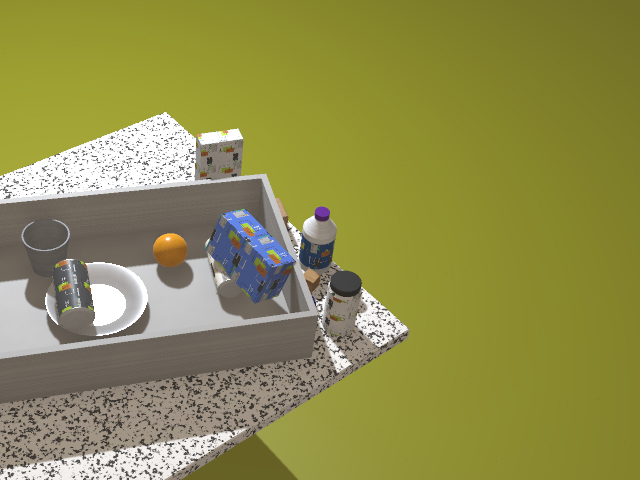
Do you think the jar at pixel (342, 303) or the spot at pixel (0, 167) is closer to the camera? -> jar at pixel (342, 303)
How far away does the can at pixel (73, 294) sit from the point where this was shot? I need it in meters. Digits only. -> 1.88
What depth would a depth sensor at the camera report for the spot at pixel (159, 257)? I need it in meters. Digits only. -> 2.04
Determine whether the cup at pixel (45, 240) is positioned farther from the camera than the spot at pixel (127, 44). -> no
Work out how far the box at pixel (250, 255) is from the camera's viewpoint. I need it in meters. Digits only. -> 1.95
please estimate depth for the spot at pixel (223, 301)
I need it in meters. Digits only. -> 2.02
